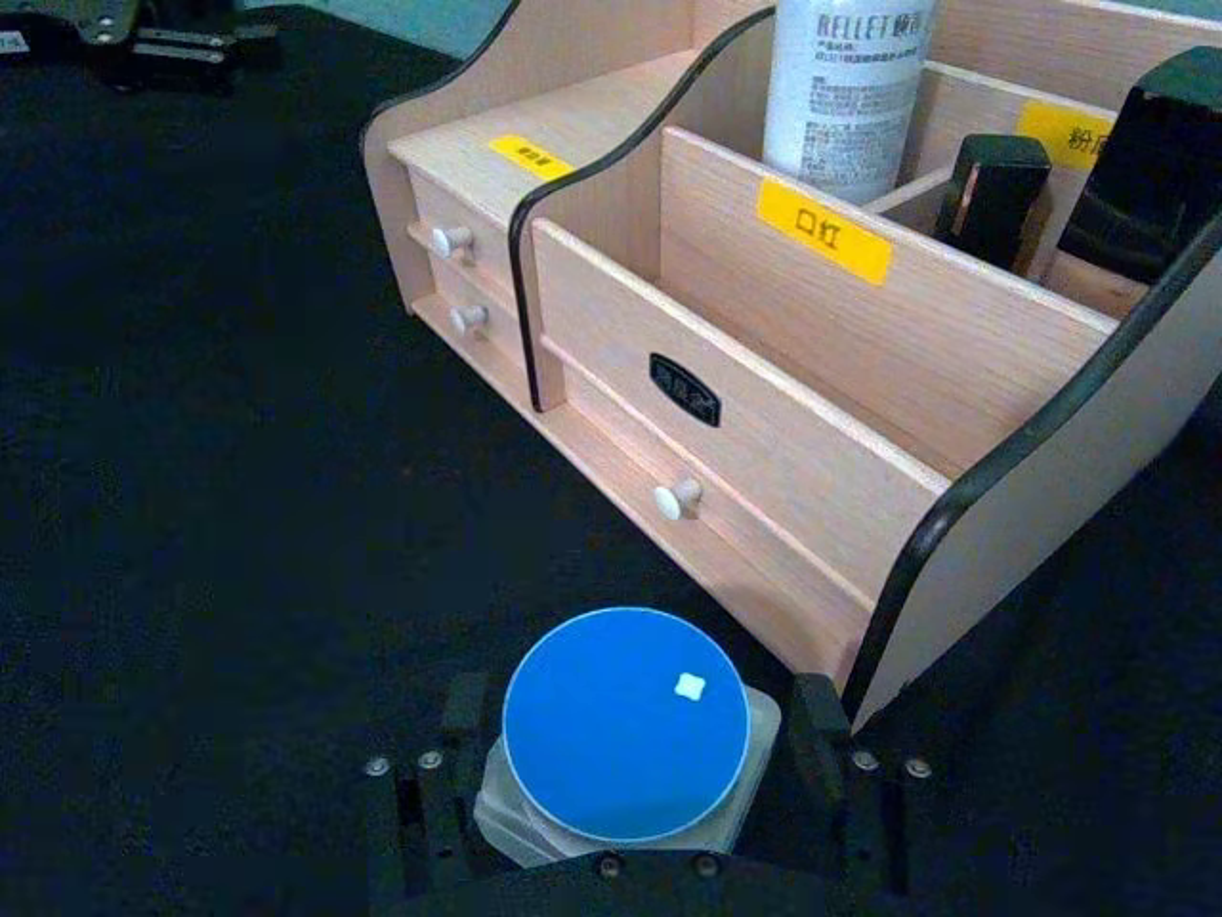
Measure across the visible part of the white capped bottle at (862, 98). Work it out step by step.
Real size ≈ 4.4 cm
Endpoints: (767, 89), (915, 104)
Apparent size = √((915 − 767)² + (104 − 89)²) = 149 px
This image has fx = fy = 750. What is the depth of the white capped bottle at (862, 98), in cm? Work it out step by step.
Depth = focal length × real size ÷ apparent size = 750 × 4.4 ÷ 149 = 22.1 cm
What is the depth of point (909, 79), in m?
0.214
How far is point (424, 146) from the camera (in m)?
0.309
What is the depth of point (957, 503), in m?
0.148
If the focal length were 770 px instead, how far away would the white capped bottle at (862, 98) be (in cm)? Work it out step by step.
Depth = focal length × real size ÷ apparent size = 770 × 4.4 ÷ 149 = 22.7 cm
